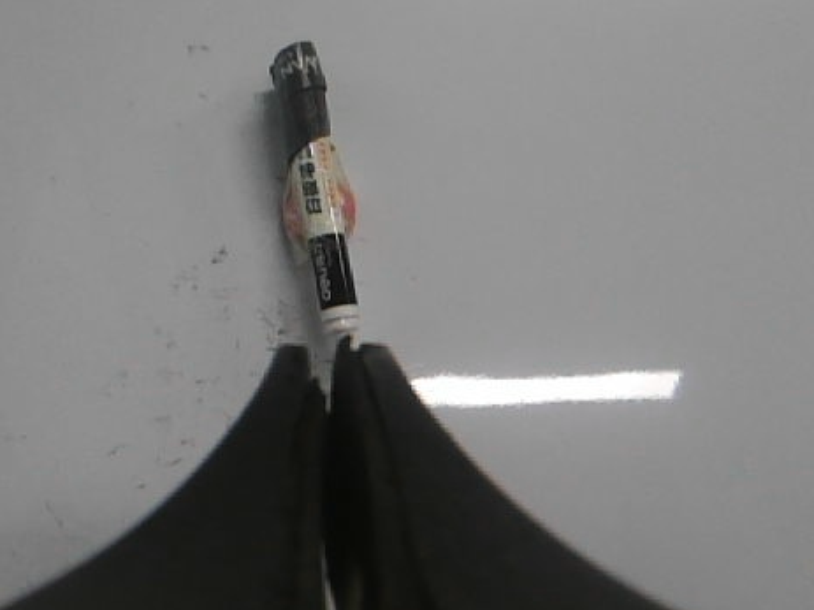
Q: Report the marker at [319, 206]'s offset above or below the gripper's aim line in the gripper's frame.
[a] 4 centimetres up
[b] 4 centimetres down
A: b
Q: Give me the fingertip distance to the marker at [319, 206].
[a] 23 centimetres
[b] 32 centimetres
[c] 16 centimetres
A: a
